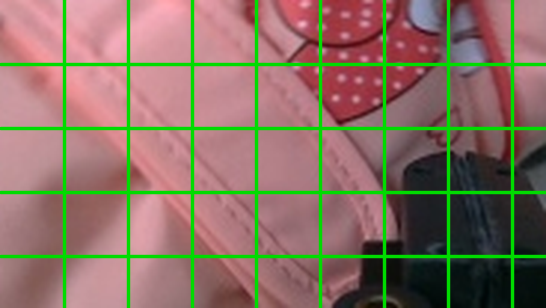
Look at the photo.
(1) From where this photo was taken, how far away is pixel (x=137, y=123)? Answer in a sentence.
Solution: Pixel (x=137, y=123) sits about 89 millimeters away.
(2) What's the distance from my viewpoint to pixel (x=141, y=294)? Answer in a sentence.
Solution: It's 90 millimeters away.
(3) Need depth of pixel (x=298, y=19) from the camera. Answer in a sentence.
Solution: The depth is 99 millimeters.
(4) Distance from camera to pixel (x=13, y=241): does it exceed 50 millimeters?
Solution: Yep
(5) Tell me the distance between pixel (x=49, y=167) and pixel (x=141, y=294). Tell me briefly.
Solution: roughly 20 millimeters
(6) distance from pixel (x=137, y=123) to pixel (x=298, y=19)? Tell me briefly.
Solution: Straight line: 28 millimeters.
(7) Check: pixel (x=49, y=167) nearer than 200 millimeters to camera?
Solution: Yep
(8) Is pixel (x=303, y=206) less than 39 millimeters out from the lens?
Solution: Nope
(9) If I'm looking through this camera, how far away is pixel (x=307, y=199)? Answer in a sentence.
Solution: It's 92 millimeters away.
